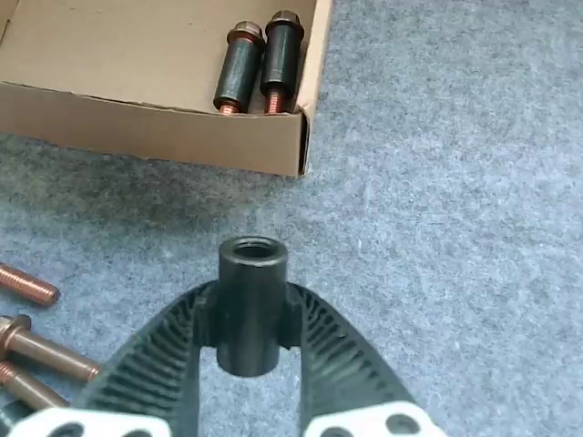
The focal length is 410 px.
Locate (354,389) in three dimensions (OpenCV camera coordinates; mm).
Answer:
(11, 35, 85)

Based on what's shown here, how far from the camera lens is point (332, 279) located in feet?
0.638

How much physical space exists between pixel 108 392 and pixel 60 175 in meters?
0.159

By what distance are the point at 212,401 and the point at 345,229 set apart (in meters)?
0.098

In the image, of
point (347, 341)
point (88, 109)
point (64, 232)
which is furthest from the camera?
point (64, 232)

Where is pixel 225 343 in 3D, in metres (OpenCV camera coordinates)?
(-0.021, 0.035, 0.114)

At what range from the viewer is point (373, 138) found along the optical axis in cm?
21.5

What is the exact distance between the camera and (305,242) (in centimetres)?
19.9

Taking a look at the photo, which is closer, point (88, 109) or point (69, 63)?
point (88, 109)

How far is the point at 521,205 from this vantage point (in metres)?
0.207

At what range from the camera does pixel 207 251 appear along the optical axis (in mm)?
196

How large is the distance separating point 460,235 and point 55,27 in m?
0.243

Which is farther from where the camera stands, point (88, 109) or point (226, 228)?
point (226, 228)

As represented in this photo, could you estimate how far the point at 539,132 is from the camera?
21.9 cm

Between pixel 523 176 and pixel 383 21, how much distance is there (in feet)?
0.379

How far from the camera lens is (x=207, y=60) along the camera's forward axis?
0.222 meters

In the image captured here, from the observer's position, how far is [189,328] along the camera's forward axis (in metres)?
0.102

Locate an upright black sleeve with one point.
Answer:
(248,272)
